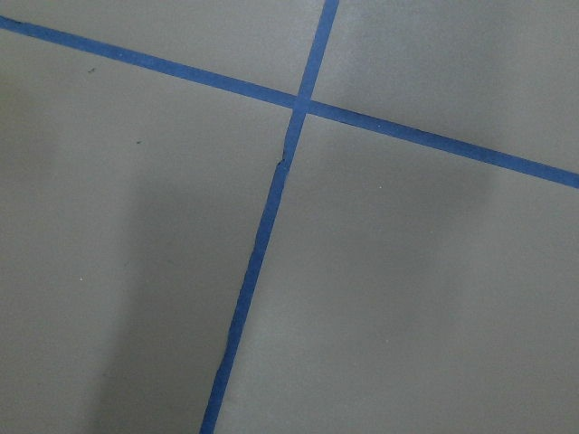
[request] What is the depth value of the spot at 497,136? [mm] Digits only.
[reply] 304
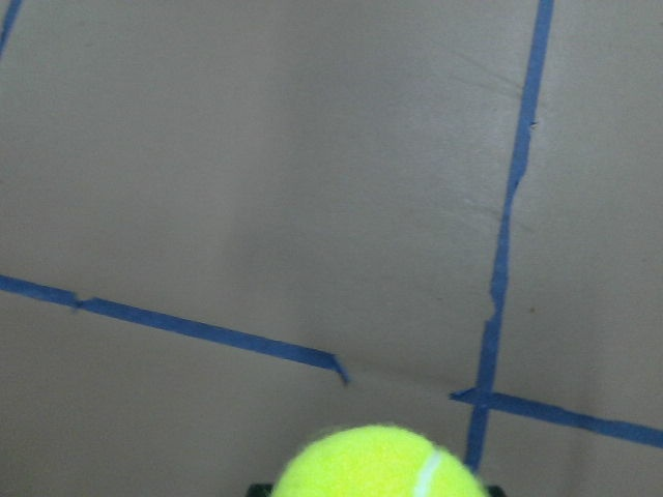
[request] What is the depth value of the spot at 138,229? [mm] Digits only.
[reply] 331
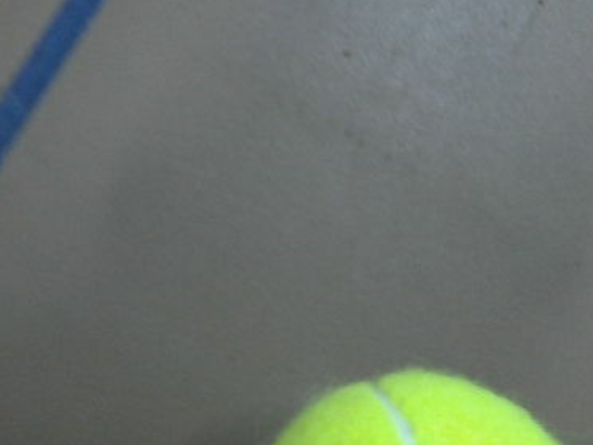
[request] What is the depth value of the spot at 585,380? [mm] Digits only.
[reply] 234
